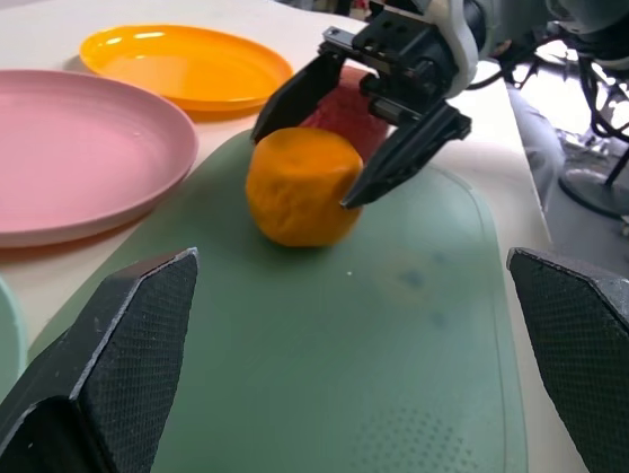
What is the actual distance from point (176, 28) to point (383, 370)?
44.1 cm

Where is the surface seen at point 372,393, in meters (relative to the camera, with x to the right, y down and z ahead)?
(0.025, 0.068, 0.194)

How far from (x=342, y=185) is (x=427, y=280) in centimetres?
7.8

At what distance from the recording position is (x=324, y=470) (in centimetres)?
16.6

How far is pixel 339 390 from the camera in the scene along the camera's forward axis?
0.19 meters

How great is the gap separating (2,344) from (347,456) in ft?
0.46

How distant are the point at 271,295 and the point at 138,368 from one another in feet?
0.51

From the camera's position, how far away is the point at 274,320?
0.21 m

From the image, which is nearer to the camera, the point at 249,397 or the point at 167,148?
the point at 249,397

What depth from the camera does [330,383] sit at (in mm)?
194

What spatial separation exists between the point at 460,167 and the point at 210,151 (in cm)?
21.3

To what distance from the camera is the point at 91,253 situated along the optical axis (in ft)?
0.75

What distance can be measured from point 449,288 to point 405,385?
3.01 inches

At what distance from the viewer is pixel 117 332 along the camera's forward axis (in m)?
0.07

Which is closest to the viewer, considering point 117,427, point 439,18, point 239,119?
point 117,427

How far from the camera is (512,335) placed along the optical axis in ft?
0.78

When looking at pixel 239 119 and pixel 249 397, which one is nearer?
pixel 249 397

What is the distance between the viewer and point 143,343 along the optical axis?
2.87 inches

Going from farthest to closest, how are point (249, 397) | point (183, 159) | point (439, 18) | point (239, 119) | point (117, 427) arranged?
point (239, 119), point (183, 159), point (439, 18), point (249, 397), point (117, 427)

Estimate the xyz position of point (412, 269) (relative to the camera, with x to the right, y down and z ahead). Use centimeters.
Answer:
(5.7, 1.9, 26.4)

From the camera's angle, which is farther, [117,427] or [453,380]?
[453,380]

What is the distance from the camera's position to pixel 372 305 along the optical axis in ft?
0.77

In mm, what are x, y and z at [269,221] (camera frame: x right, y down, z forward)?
(-24, -8, 237)
